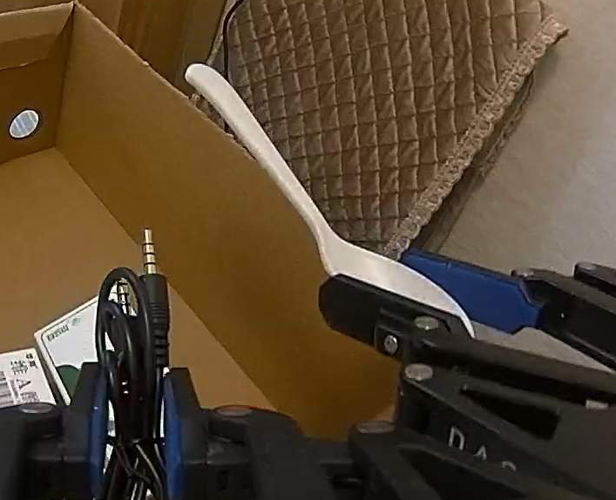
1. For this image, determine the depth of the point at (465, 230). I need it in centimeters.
81.7 cm
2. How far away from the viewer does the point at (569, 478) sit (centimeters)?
11.7 cm
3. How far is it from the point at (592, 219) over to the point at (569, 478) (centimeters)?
64.9 cm
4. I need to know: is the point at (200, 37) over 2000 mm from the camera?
no
